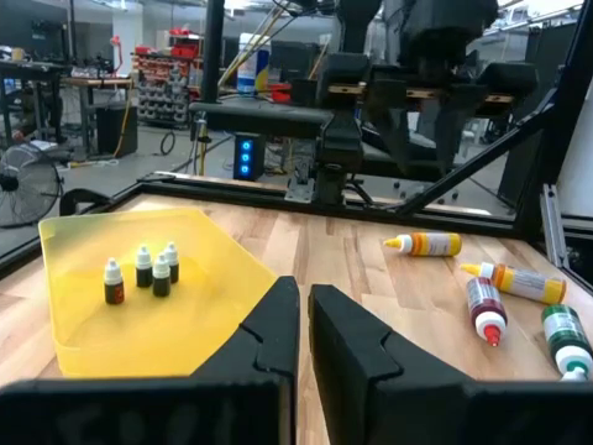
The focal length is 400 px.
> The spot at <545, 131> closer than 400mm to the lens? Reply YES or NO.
NO
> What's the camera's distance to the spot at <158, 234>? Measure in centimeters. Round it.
approximately 52cm
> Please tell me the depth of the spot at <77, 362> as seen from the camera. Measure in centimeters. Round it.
approximately 27cm
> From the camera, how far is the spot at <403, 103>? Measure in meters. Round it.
approximately 0.35m
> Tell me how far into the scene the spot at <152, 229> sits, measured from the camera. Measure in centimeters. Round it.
approximately 51cm
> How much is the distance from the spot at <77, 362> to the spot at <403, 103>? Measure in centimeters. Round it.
approximately 33cm
